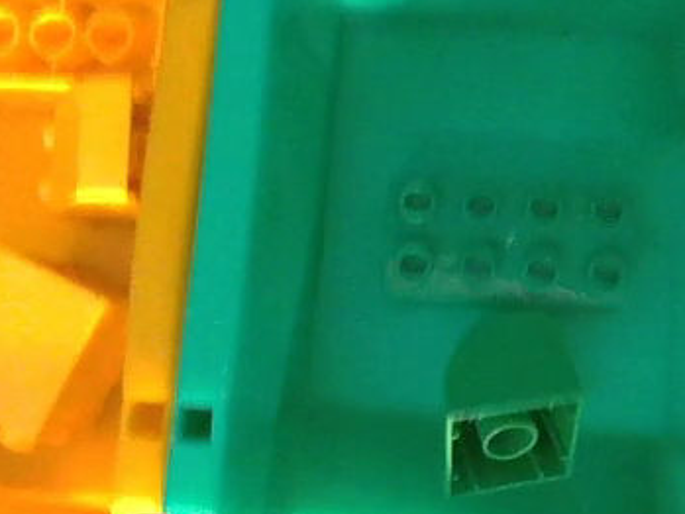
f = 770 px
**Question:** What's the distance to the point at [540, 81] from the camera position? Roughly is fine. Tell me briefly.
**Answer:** I'd estimate 21 centimetres.

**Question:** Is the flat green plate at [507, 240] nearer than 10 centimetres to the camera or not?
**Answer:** No

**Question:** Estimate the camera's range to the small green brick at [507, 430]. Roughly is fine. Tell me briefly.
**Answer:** 19 centimetres from the camera.

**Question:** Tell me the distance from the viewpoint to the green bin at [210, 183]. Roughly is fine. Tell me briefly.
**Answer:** I'd say 15 centimetres.

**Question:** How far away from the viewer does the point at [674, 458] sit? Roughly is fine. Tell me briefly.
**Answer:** I'd say 18 centimetres.

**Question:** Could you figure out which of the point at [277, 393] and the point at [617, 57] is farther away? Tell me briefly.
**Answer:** The point at [617, 57] is the more distant one.

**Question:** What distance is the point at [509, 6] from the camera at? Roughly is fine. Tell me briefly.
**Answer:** That's 20 centimetres.

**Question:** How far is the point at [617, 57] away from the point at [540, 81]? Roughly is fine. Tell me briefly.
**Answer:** Just about 2 centimetres.

